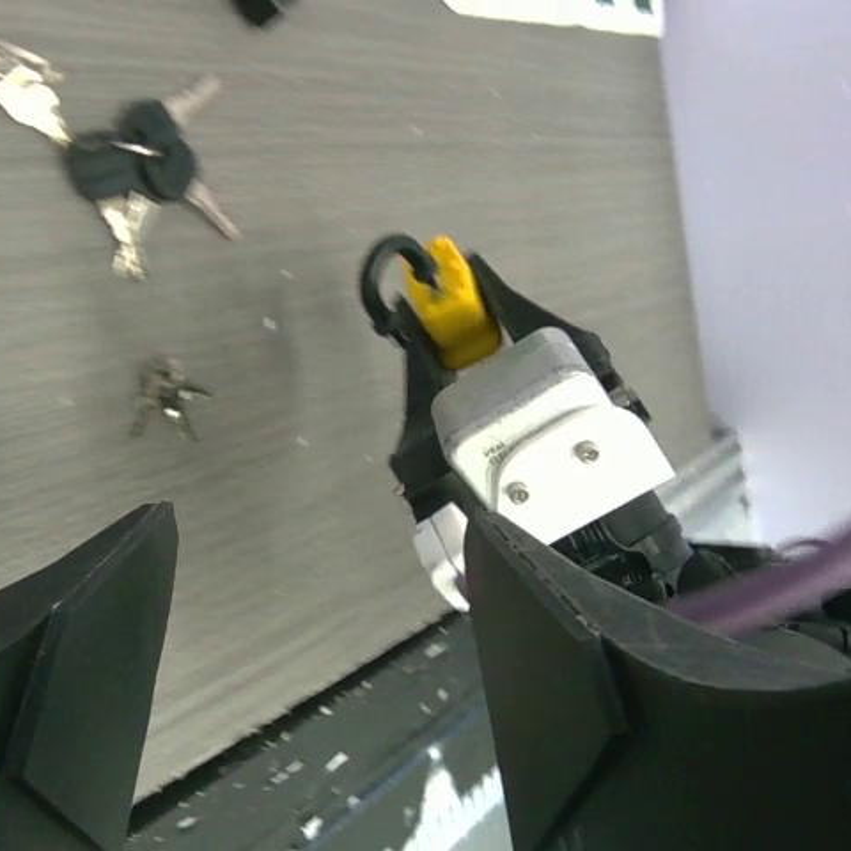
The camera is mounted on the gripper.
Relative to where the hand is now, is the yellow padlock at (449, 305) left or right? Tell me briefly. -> The lateral correction needed for the yellow padlock at (449, 305) is to the right.
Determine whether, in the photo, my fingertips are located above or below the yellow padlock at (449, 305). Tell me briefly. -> In the photo, the fingertips are below the yellow padlock at (449, 305).
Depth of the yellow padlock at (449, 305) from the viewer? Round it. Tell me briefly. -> Looking through the camera, the yellow padlock at (449, 305) is about 30 cm away.
